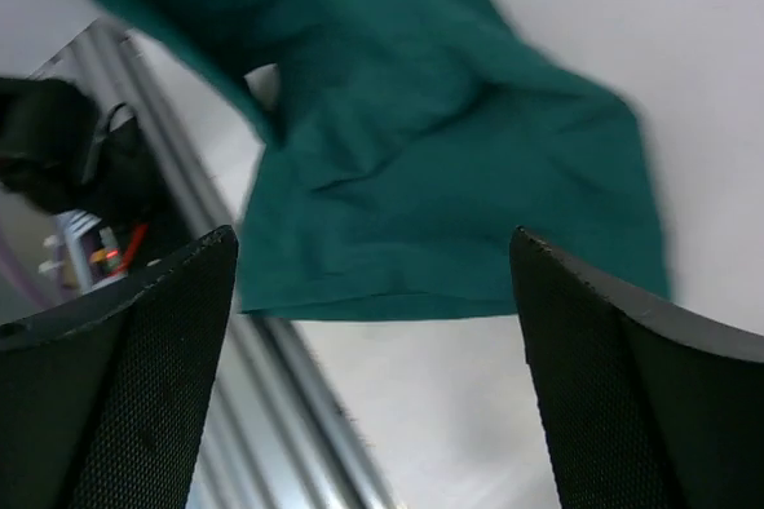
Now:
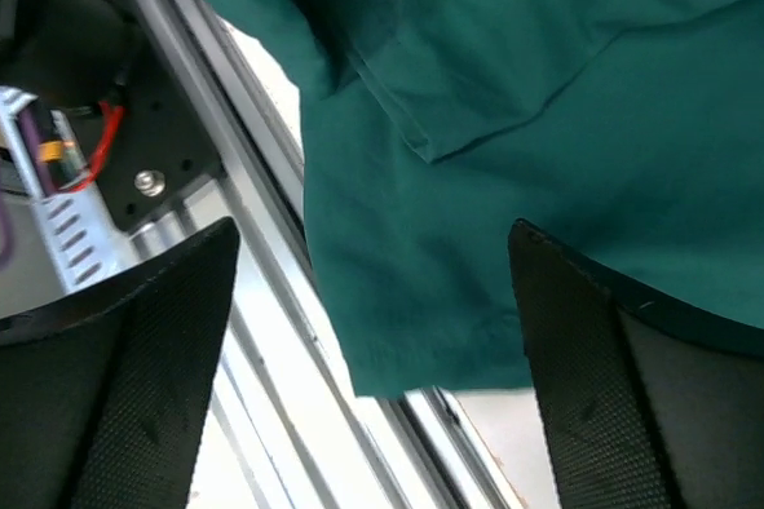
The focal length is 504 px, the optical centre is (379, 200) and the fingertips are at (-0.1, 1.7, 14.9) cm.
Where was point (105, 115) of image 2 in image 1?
[135, 229]
